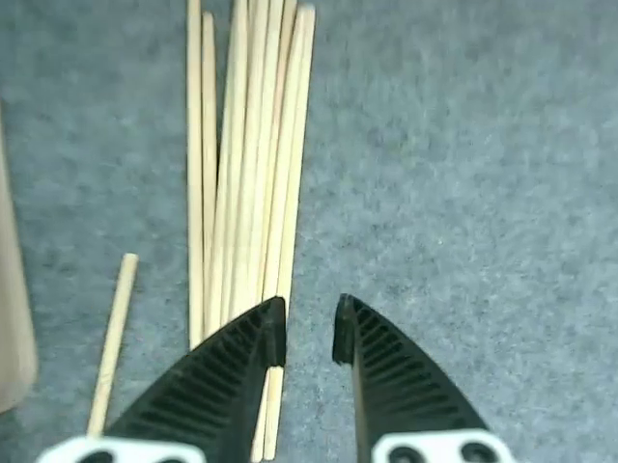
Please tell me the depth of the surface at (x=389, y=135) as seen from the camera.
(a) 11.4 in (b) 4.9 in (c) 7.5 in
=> (c) 7.5 in
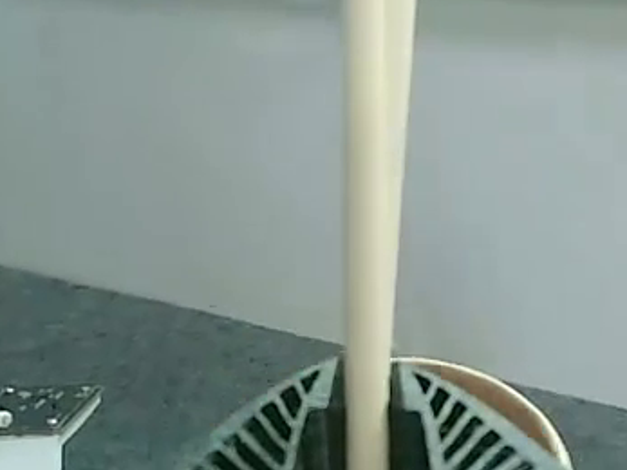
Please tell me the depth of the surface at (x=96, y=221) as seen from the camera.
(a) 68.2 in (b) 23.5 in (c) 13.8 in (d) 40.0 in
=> (b) 23.5 in
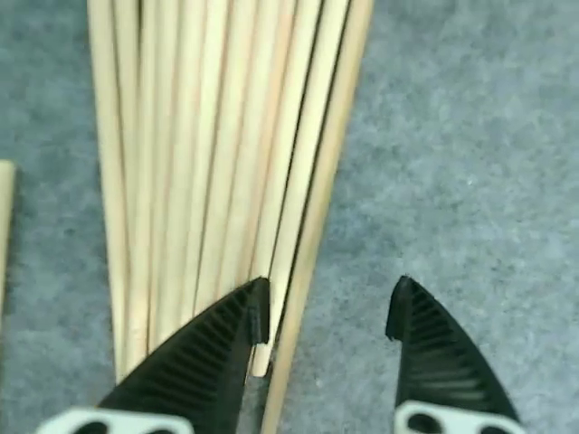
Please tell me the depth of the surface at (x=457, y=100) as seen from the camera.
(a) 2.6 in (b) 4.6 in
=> (b) 4.6 in
